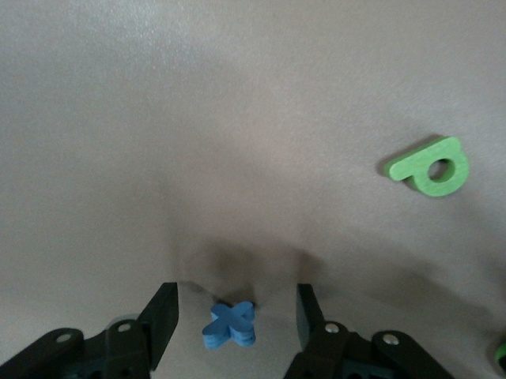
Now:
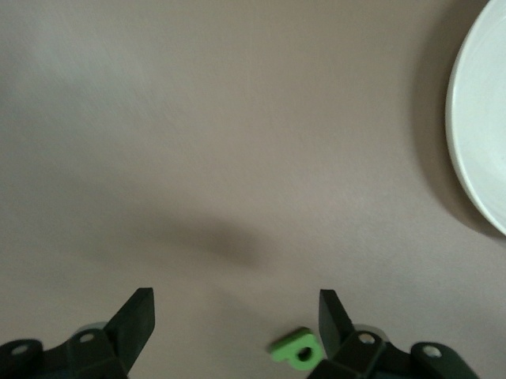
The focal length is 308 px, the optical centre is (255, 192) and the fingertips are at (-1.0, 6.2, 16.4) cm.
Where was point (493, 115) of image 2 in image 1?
out of view
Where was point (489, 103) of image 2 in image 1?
out of view
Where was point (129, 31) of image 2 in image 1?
out of view
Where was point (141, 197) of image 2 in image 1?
out of view
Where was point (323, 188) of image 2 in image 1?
out of view
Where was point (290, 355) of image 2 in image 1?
[419, 170]
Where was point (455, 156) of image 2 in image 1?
out of view
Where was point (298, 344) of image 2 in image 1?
[430, 153]
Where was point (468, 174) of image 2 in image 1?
out of view
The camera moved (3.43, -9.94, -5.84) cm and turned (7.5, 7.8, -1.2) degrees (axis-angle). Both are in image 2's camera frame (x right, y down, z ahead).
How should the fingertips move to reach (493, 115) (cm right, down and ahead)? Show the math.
Same point in image 1: out of view, so can't triangulate
Depth by eye ≈ 20.2 cm
Right of the camera ≈ 15.8 cm
Down from the camera ≈ -5.1 cm
Offset = (right, down, depth) - fingertips = (15.8, -5.1, 20.2) - (-1.0, 6.2, 16.4) = (16.8, -11.3, 3.8) cm
Would closing now pinch that exact spot? no
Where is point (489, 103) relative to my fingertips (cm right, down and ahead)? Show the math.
Same point in image 1: out of view, so can't triangulate
Depth by eye ≈ 20.0 cm
Right of the camera ≈ 15.4 cm
Down from the camera ≈ -5.9 cm
Offset = (right, down, depth) - fingertips = (15.4, -5.9, 20.0) - (-1.0, 6.2, 16.4) = (16.4, -12.1, 3.6) cm
Would closing now pinch that exact spot? no
